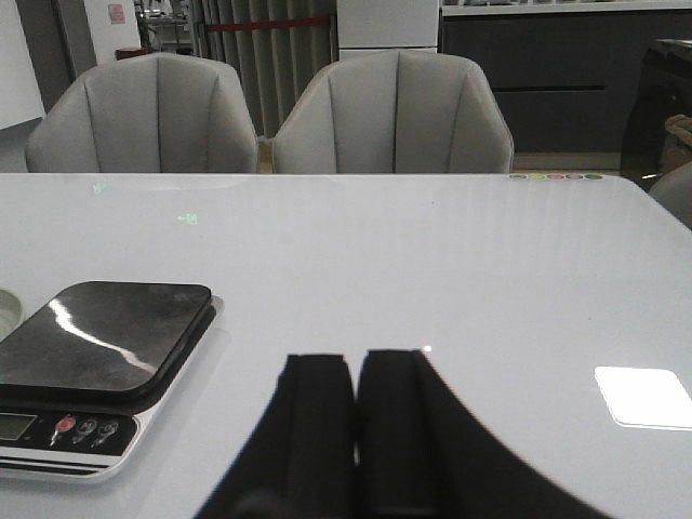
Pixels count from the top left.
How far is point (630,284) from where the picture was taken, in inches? 20.9 inches.
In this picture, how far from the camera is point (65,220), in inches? 29.2 inches.
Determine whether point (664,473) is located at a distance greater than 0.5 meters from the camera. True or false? False.
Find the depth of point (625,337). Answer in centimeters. 45.2 centimeters.
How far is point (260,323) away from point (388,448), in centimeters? 40.2 centimeters.
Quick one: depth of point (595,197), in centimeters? 75.2 centimeters.
